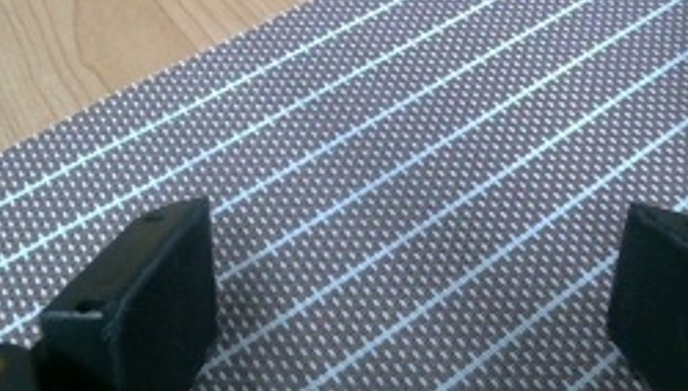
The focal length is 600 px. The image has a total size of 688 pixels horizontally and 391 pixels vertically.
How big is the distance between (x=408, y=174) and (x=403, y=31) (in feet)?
0.129

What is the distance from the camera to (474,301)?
10.5cm

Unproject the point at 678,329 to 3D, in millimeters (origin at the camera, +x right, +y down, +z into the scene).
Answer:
(42, 17, 74)

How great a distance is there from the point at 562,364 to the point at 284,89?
78mm

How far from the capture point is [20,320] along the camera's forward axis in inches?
4.12

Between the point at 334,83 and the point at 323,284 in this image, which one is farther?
the point at 334,83

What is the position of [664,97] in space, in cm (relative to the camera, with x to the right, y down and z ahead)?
(6.9, -2.1, 12.8)

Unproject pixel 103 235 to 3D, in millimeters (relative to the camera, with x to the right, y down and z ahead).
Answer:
(-45, 8, 113)

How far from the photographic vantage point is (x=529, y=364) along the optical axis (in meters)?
0.099

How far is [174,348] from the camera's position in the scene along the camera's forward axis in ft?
0.255

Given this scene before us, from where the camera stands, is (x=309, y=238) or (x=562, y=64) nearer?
(x=309, y=238)

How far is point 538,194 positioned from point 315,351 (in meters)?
0.053

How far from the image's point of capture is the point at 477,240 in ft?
0.365

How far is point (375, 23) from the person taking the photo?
14.0 cm

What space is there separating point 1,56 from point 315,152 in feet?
0.251

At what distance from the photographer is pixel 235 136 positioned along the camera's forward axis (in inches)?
4.88

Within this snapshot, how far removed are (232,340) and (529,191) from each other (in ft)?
0.205

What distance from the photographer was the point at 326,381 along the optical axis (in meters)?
0.098

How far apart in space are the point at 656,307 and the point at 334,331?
50 millimetres

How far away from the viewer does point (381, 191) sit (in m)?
0.117
